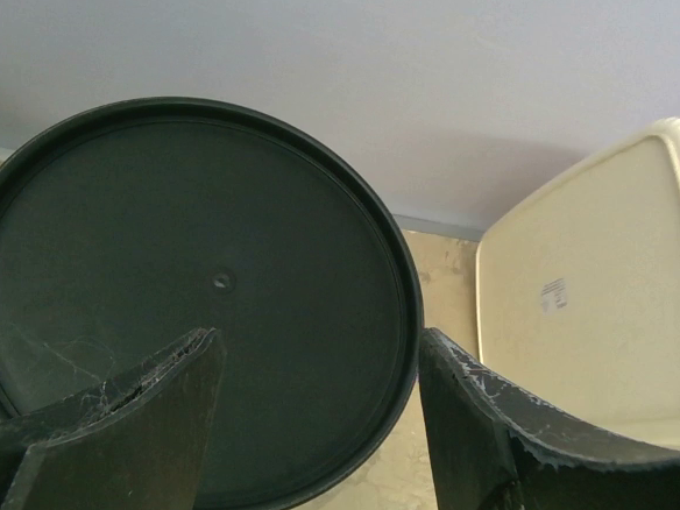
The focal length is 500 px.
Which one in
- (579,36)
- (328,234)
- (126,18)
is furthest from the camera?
(579,36)

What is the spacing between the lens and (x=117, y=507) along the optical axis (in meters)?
0.08

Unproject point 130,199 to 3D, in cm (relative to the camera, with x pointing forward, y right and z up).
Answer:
(27.2, -11.3, 3.0)

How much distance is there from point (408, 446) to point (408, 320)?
0.965 ft

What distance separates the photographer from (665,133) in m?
0.41

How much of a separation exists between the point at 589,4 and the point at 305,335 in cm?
39.3

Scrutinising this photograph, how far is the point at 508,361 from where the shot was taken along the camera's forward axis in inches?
21.95

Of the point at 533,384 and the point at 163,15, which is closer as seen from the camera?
the point at 163,15

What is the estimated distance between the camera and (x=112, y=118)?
0.942 feet

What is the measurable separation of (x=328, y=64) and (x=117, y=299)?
319 mm

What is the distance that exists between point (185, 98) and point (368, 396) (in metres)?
0.21

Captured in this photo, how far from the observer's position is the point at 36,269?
0.23m

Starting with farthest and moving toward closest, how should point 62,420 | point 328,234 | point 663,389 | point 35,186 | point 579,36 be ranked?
point 579,36 > point 663,389 > point 328,234 > point 35,186 > point 62,420

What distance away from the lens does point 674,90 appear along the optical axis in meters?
0.54

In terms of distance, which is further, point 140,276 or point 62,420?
point 140,276

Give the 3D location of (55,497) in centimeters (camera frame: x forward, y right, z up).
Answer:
(6.1, -3.5, -3.0)

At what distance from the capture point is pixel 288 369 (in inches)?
10.24

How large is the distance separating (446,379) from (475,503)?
0.093 feet

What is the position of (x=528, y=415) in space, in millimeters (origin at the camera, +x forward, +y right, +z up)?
(84, 32, -27)

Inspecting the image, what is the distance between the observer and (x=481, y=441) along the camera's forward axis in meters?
0.08

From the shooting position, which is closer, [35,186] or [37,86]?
[35,186]

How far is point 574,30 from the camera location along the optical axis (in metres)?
0.46

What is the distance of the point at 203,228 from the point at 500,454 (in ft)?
0.77
